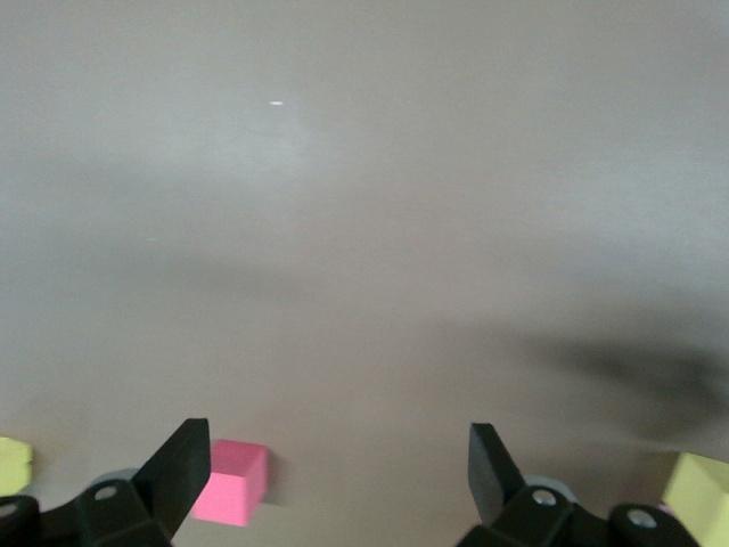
Question: In a selfie-style mirrored version of this photo, is the pink block seen at (234, 490) on the right side?
Answer: yes

Question: Between the yellow block seen at (697, 490) and the pink block seen at (234, 490), which has the larger pixel column number, counting from the image's left edge: the pink block seen at (234, 490) or the yellow block seen at (697, 490)?
Answer: the yellow block

Question: Going by the picture, should the yellow block seen at (697, 490) be shifted right or left to make it more off-centre?
Answer: right

